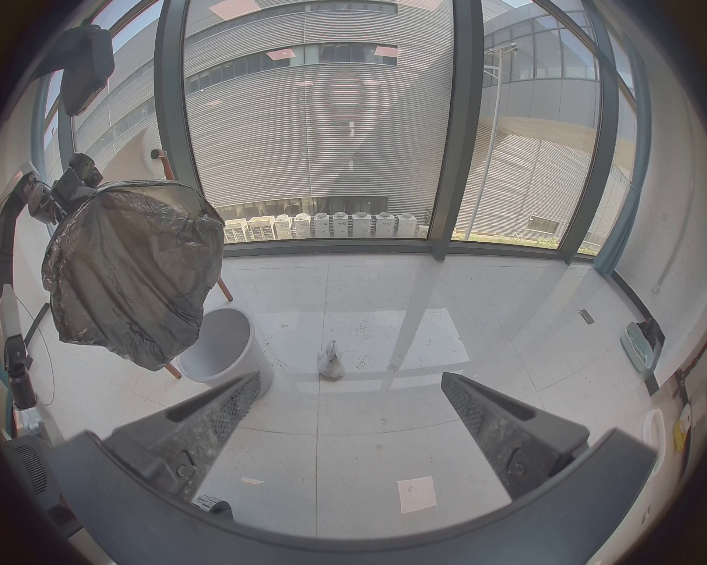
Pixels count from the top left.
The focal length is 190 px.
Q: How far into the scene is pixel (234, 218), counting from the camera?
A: 41.8 in
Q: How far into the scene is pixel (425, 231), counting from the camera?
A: 46.5 in
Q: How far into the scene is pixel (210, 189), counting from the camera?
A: 36.4 in
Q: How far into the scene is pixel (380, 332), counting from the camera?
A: 28.7 in
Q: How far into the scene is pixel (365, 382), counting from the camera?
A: 22.7 in
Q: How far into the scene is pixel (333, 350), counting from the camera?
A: 22.1 in
